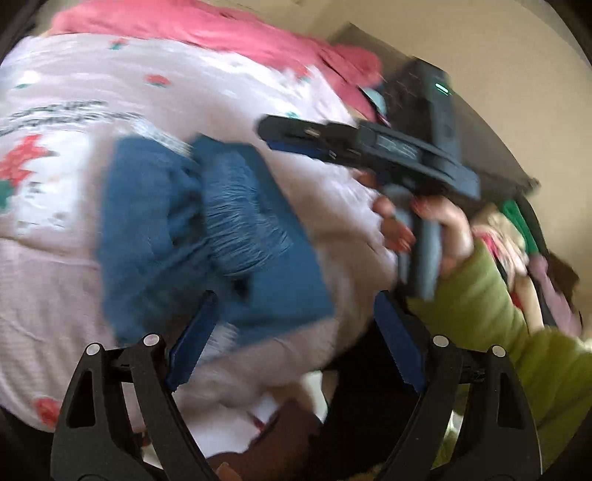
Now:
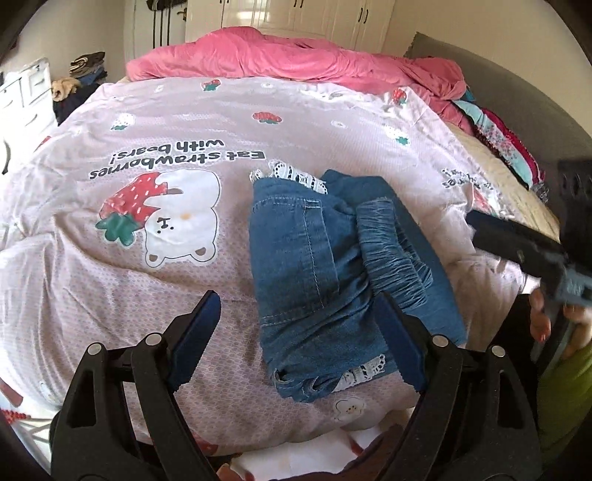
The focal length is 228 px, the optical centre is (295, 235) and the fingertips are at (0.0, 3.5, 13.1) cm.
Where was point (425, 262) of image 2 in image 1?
[283, 226]
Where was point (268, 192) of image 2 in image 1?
[127, 153]
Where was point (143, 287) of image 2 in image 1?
[13, 256]
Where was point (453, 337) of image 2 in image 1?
[320, 309]
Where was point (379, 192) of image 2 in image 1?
[243, 158]
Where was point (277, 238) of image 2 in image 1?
[127, 201]
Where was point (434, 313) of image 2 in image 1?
[294, 283]
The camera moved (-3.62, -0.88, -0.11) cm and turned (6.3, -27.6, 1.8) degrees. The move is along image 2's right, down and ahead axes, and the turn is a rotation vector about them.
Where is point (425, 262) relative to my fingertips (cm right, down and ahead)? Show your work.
Same point in image 1: (283, 226)
Lens distortion: too large to triangulate
Depth by eye ~ 21.3 cm
Right of the camera ~ 13.8 cm
Down from the camera ~ 2.8 cm
Offset = (right, down, depth) - fingertips = (13.8, 2.8, 21.3) - (0.0, 3.5, 13.1) = (13.8, -0.7, 8.2) cm
Is that point where the fingertips would close? no
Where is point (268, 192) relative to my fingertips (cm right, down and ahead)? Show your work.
Same point in image 1: (127, 153)
Lens distortion: too large to triangulate
Depth by eye ~ 18.9 cm
Right of the camera = (x - centre x) * depth / focal length = (268 - 295) * 18.9 / 228 = -2.2 cm
Down from the camera = (y - centre y) * depth / focal length = (192 - 235) * 18.9 / 228 = -3.6 cm
Offset = (right, down, depth) - fingertips = (-2.2, -3.6, 18.9) - (0.0, 3.5, 13.1) = (-2.2, -7.1, 5.8) cm
Is that point where the fingertips would close? no
